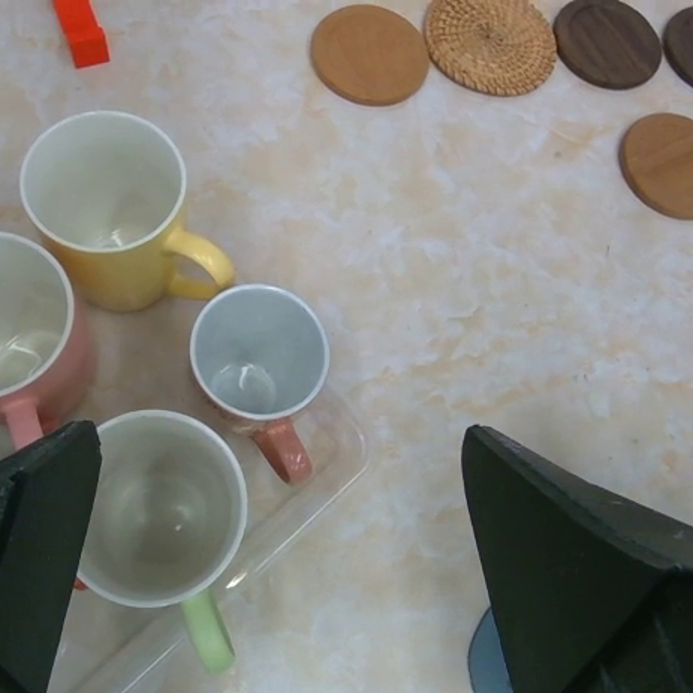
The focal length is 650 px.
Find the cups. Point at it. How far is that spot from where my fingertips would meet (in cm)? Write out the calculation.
Where the fingertips would meet: pixel (275, 443), depth ≈ 14.9 cm
Cups: pixel (107, 202), depth ≈ 39.4 cm
Forward = object depth − fingertip depth = 39.4 − 14.9 = 24.5 cm
Right of the fingertips ≈ -10.3 cm
Down from the fingertips ≈ -11.5 cm
Straight-line distance = √(forward² + right² + down²) = √(24.5² + (-10.3)² + (-11.5)²) = 29.0 cm
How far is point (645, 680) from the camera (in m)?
0.073
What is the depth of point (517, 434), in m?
0.408
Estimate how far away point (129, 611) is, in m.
0.351
